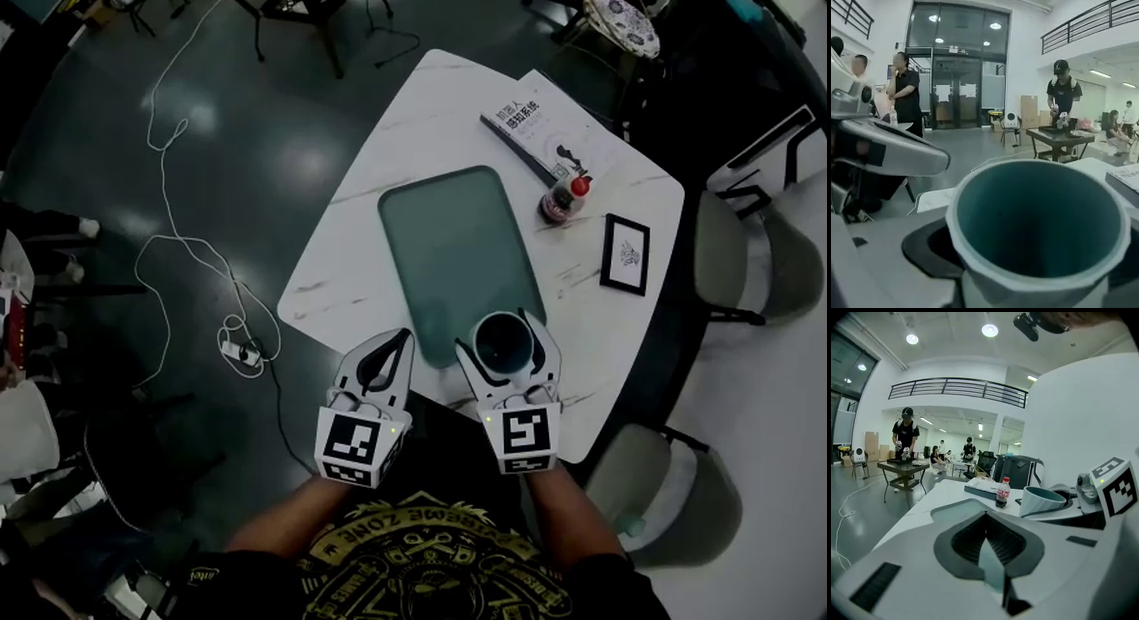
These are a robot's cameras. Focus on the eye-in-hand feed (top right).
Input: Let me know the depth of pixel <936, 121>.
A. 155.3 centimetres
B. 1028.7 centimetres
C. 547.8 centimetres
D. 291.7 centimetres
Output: C
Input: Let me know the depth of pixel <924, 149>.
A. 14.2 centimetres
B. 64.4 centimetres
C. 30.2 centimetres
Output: A
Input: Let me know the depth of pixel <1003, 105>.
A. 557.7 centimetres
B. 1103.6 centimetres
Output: A
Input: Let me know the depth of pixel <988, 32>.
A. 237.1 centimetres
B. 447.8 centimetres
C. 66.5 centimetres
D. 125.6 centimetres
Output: B
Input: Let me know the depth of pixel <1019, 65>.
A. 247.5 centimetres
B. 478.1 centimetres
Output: B
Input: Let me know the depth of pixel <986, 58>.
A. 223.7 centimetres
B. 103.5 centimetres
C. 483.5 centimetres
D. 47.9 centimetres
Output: C
